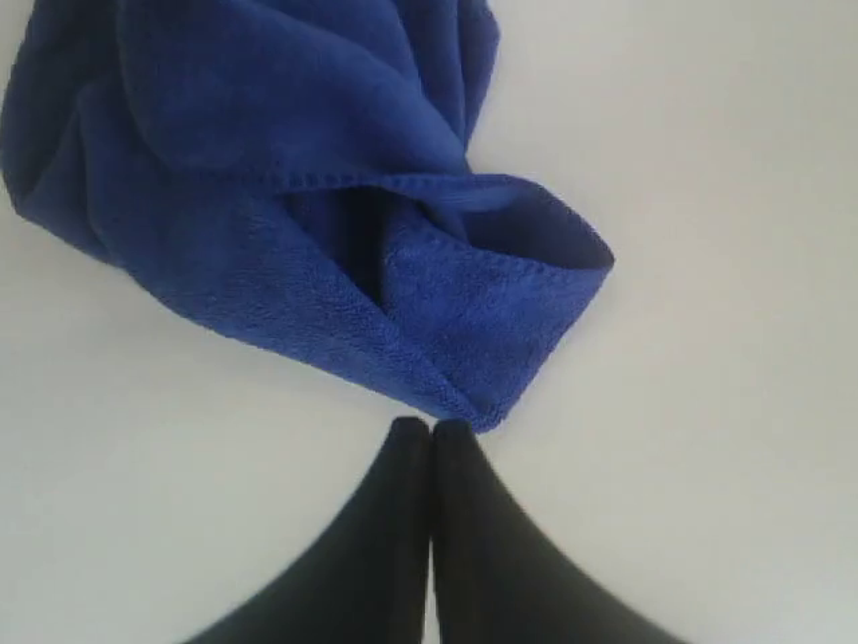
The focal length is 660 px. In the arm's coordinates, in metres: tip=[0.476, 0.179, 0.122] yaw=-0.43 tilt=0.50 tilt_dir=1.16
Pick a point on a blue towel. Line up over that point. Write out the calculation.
Blue towel: pixel (370, 231)
Where the gripper would land: (421, 431)
Offset right in the image ~ -0.020 m
Offset up in the image ~ 0.070 m
Image right, in the arm's axes = (cos(yaw), sin(yaw)) = (cos(-0.43), sin(-0.43)) = (0.909, -0.417)
Image up, in the arm's axes = (-sin(yaw), cos(yaw)) = (0.417, 0.909)
Move = offset right * image right + offset up * image up = -0.020 * (0.909, -0.417) + 0.070 * (0.417, 0.909) = (0.011, 0.072) m
Target = tip + move = (0.476, 0.179) + (0.011, 0.072) = (0.487, 0.251) m
Length of the move = sqrt(0.011**2 + 0.072**2) = 0.073 m
Lined up before the move (within 0.02 m)? 0.073 >= 0.02, so no
